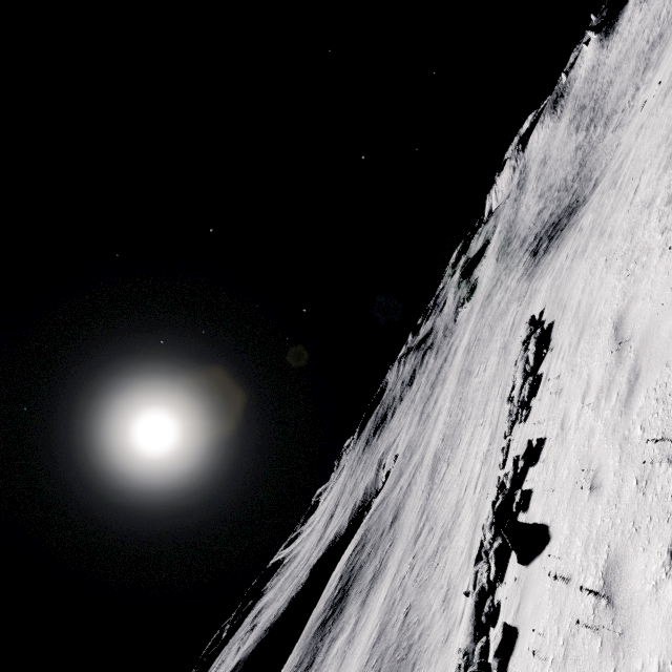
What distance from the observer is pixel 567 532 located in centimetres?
444

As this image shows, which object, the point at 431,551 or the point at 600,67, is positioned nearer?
the point at 431,551

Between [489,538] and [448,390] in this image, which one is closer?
[489,538]

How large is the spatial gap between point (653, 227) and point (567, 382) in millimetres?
3356

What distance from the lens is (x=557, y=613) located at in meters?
3.89

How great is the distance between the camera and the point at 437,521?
27.9m

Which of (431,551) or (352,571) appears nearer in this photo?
(431,551)

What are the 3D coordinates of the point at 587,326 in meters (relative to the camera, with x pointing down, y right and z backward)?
(-0.22, 5.54, -7.40)

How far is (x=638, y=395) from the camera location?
3756 mm

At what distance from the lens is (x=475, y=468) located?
955 inches

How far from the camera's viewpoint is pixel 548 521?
17.7 ft

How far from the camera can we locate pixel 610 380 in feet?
15.9

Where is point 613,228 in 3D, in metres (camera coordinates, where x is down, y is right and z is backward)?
(-2.88, 7.43, -8.99)

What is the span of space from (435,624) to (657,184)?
2238 centimetres

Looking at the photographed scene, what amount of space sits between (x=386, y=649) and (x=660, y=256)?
94.9ft

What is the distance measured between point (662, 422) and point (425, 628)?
23098mm

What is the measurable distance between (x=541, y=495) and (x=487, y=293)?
253 feet

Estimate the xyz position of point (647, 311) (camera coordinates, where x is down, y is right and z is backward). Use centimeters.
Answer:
(-32, 406, -438)

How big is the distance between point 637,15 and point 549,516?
9420cm

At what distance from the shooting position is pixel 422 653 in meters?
18.3

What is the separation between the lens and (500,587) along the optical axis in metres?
7.38

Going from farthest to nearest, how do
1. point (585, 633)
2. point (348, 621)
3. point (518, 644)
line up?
point (348, 621) → point (518, 644) → point (585, 633)

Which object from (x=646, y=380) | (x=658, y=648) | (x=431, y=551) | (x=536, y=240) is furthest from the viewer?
(x=536, y=240)
